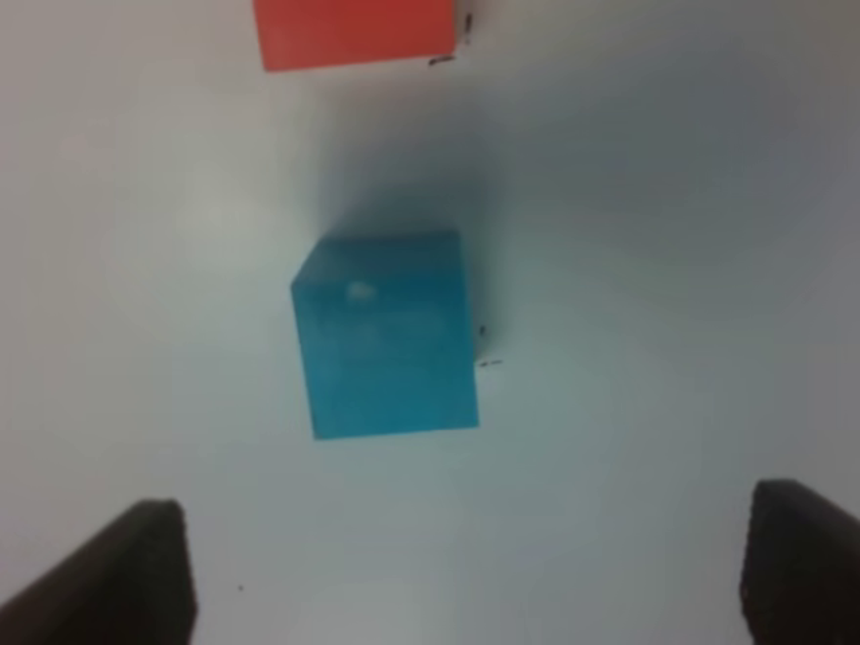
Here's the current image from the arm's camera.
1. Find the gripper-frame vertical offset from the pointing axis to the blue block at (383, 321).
0.004 m up.
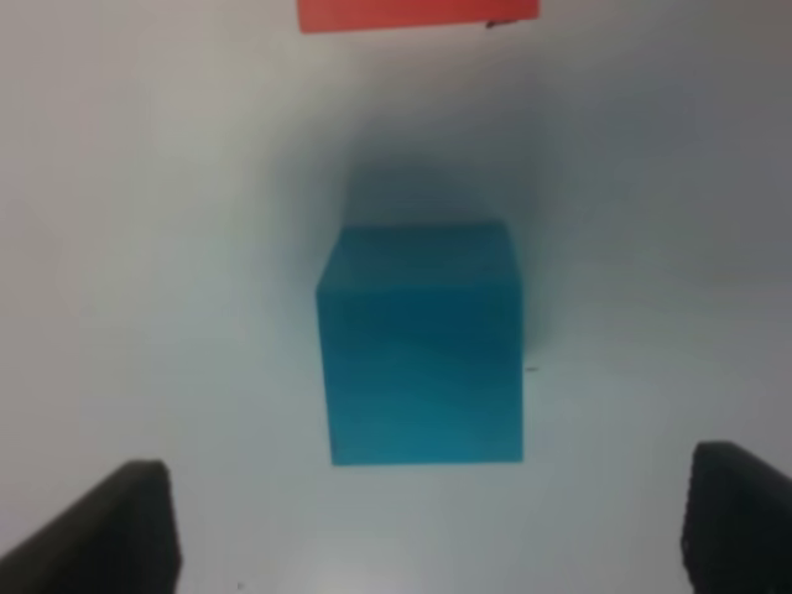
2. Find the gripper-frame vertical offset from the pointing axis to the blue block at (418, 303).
0.019 m up.
